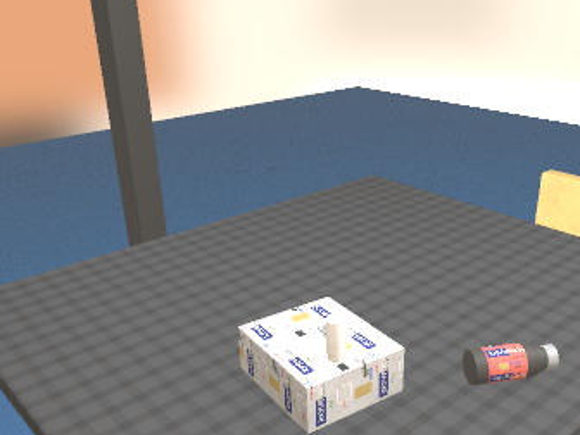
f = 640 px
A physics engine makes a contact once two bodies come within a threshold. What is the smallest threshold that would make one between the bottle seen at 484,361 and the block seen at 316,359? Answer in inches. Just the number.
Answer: 3.2
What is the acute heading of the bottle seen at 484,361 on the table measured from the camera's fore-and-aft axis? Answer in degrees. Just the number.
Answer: 83
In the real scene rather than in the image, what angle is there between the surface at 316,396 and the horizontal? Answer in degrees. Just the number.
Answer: 90
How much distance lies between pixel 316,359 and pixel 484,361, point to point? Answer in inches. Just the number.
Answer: 7.7
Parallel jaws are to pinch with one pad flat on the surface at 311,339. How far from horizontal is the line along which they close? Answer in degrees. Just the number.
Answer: 90
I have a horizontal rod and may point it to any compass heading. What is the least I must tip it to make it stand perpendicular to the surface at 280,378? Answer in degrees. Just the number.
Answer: 1
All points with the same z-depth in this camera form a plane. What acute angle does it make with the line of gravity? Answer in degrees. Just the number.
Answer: 21
